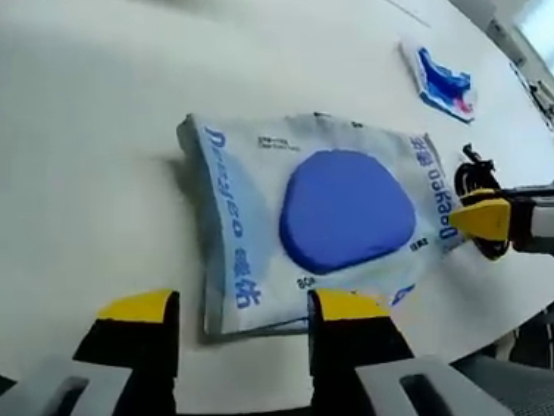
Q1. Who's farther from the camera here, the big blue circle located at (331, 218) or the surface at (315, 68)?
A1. the surface at (315, 68)

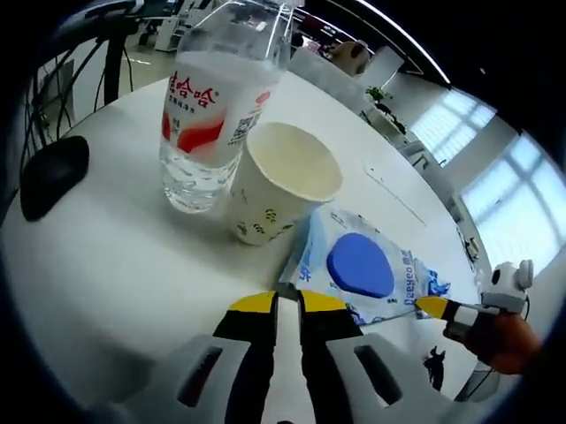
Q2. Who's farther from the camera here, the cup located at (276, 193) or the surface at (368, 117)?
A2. the surface at (368, 117)

